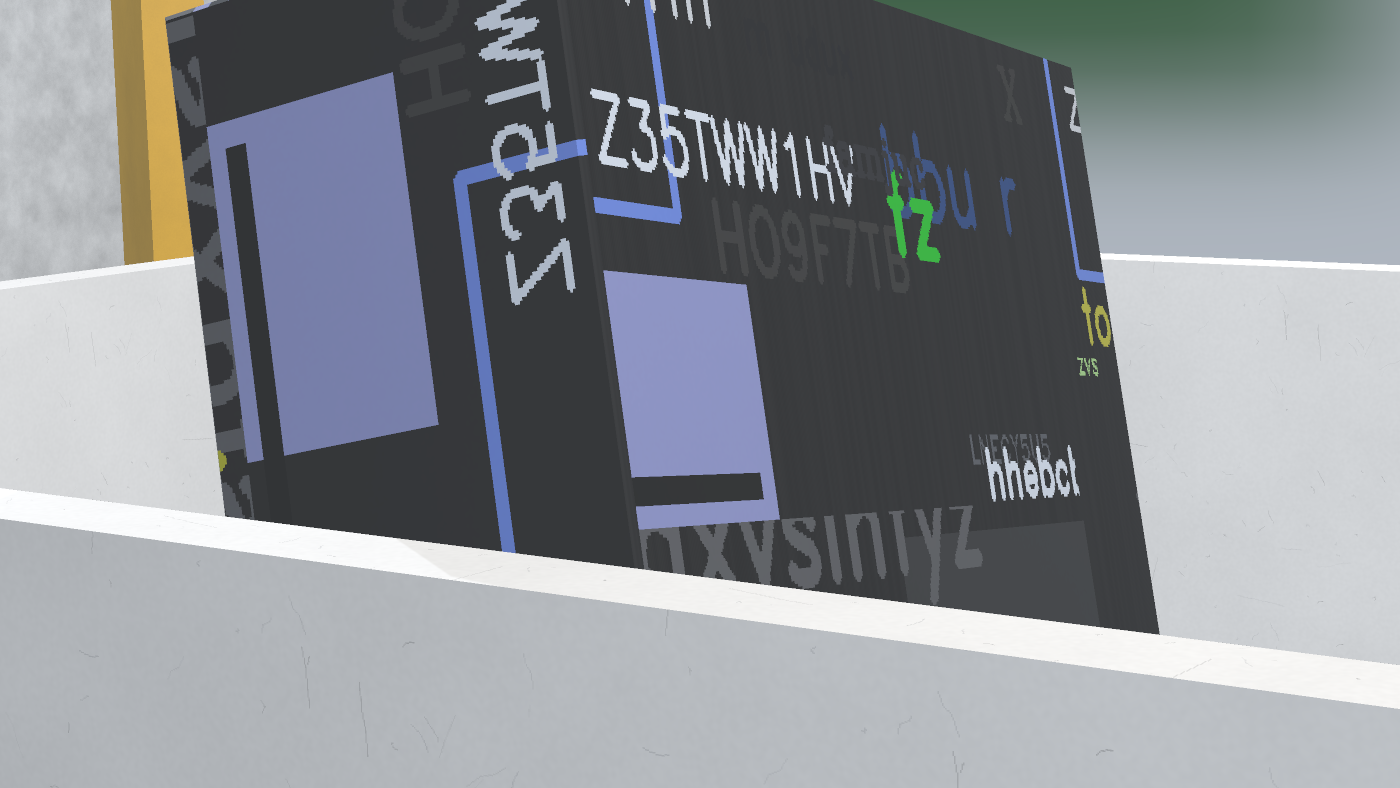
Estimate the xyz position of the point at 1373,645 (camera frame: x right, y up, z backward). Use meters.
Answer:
(0.131, -0.049, -0.468)

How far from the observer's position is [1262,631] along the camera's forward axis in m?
0.48

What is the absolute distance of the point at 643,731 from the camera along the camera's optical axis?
0.21 m

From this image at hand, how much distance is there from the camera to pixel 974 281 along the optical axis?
374mm

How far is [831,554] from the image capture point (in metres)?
0.32

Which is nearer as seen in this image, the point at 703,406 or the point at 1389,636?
the point at 703,406

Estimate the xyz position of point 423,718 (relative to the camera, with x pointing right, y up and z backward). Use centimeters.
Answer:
(-2.5, -3.0, -21.9)

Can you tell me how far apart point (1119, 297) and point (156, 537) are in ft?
0.94

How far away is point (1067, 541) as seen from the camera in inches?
15.29

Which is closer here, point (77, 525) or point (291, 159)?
point (77, 525)

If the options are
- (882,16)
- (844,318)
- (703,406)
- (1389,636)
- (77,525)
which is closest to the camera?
(77,525)

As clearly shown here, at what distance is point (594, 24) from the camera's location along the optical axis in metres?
0.29

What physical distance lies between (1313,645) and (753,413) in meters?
0.21

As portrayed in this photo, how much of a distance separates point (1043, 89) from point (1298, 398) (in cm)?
9.6

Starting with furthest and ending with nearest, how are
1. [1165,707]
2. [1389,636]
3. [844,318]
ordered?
[1389,636], [844,318], [1165,707]

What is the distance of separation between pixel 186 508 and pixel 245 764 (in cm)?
28.4

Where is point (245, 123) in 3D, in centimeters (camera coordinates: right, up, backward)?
(-5.8, 3.5, -30.7)

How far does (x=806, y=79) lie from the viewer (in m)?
0.34

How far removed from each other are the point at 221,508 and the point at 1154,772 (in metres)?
0.36

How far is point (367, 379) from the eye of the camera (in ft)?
0.97

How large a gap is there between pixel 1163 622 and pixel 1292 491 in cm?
4.0

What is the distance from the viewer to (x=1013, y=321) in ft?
1.26
